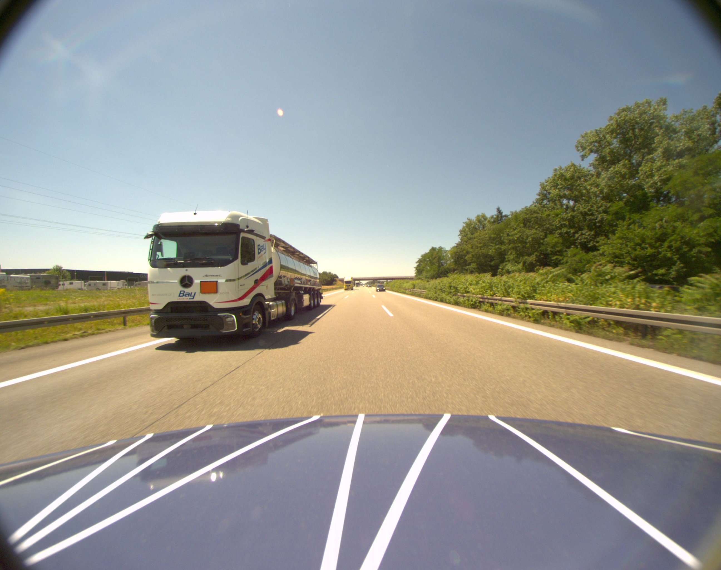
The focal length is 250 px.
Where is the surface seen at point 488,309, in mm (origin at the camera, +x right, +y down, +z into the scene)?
(6450, 1076, 12891)

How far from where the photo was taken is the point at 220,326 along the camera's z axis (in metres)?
6.52

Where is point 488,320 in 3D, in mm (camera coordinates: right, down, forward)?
(5190, 1356, 10427)

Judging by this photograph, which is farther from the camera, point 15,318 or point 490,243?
point 490,243

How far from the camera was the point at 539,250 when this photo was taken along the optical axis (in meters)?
44.4

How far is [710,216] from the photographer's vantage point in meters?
26.9

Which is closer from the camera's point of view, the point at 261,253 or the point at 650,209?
the point at 261,253

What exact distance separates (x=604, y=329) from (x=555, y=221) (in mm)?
48342

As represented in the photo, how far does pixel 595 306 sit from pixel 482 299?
19.8ft

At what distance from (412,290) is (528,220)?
29.9 meters

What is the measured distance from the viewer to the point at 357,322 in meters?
11.0

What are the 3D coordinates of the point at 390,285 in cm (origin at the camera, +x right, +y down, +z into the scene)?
(662, -41, 5764)

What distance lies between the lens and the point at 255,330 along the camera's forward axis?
25.6ft

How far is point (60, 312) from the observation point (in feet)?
38.3

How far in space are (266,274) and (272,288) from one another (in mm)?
747

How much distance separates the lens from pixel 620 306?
6714mm

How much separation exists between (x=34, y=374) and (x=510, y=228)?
223 feet

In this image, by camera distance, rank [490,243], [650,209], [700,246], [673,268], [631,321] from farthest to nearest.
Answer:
[490,243], [650,209], [673,268], [700,246], [631,321]

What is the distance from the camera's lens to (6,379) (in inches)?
196

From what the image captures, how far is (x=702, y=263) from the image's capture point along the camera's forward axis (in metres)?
27.9

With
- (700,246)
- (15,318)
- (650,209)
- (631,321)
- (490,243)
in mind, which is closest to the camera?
(631,321)

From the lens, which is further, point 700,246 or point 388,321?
point 700,246

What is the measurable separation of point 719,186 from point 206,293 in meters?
46.5
